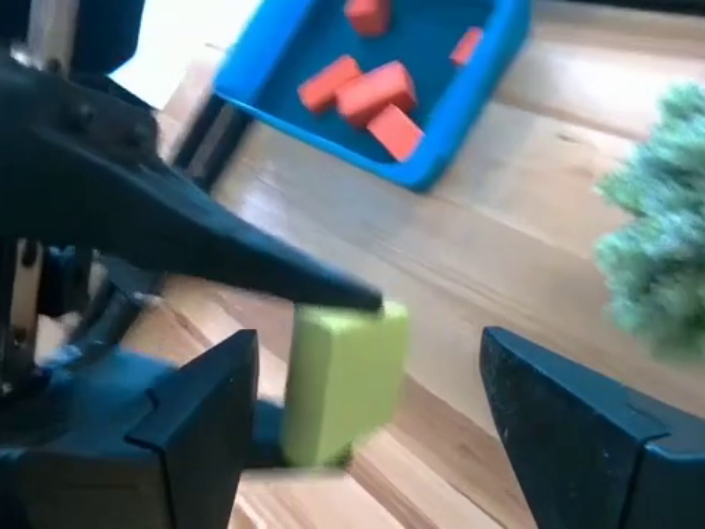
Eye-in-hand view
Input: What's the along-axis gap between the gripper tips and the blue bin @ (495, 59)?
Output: 0.299 m
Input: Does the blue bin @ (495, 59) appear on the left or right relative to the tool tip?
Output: right
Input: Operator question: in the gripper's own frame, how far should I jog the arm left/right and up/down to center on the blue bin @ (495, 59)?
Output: right: 0.116 m; up: 0.075 m
